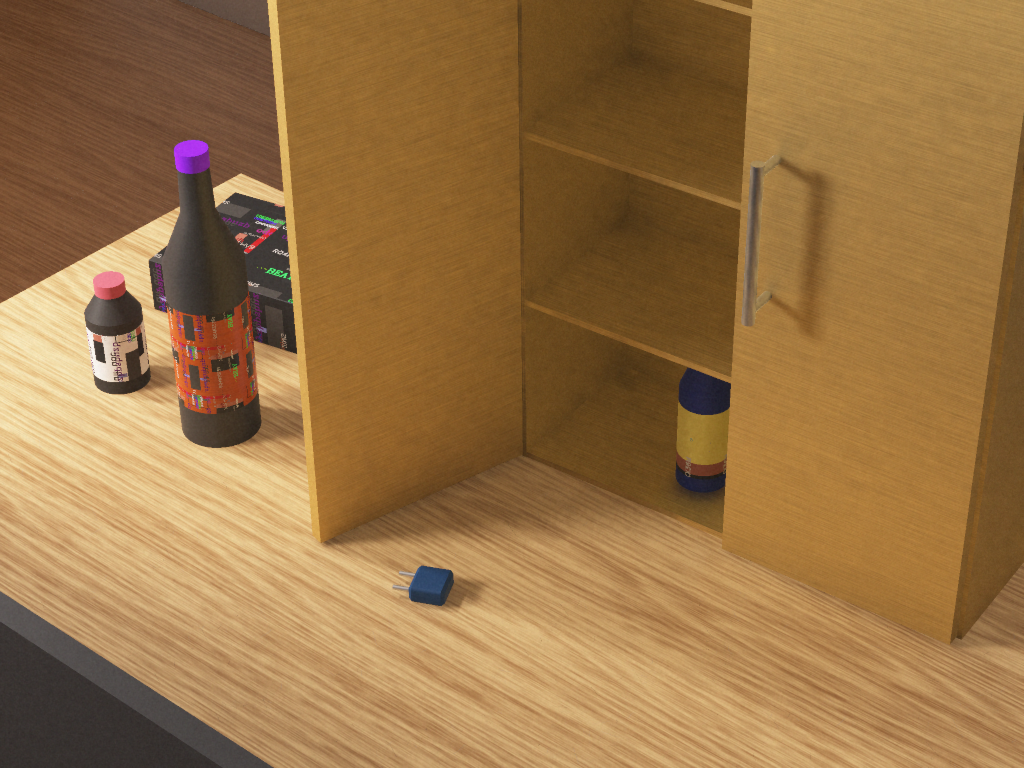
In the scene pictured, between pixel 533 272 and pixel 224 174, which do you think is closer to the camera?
pixel 533 272

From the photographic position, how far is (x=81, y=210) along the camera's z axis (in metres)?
3.686

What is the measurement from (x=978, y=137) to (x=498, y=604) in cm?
59.1

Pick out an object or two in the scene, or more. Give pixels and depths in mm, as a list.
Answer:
- bottle (702, 431): 1942 mm

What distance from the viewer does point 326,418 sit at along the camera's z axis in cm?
186.6

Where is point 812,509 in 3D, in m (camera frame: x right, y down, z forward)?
(0.253, 0.106, 1.833)

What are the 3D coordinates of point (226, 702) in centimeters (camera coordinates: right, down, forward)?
(-23.3, 26.0, 177.4)

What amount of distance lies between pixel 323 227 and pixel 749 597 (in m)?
0.486

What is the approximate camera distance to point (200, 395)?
202.3cm

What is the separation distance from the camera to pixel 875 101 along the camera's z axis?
159.5 centimetres

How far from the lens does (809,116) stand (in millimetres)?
1637

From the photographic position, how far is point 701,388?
192.1 centimetres

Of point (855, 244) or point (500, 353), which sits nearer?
point (855, 244)

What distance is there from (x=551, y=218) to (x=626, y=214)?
13.6cm

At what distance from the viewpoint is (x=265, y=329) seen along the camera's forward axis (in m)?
2.186

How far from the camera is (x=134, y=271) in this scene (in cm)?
231.3

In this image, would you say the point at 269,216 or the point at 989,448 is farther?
the point at 269,216

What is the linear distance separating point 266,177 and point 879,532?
7.069 feet
